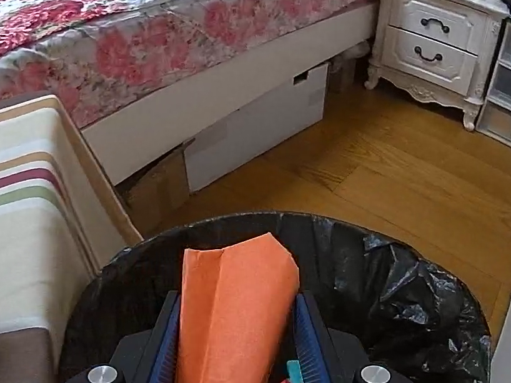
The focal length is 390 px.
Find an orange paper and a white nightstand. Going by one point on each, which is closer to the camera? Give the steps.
Orange paper: pixel (238, 293), depth ≈ 11.4 cm
White nightstand: pixel (439, 31), depth ≈ 128.4 cm
Compare the depths: 11.4 < 128.4
Answer: orange paper
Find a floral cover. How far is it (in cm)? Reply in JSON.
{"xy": [120, 20], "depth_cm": 64.2}
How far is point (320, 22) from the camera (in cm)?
116.5
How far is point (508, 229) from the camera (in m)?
1.034
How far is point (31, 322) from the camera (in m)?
0.158
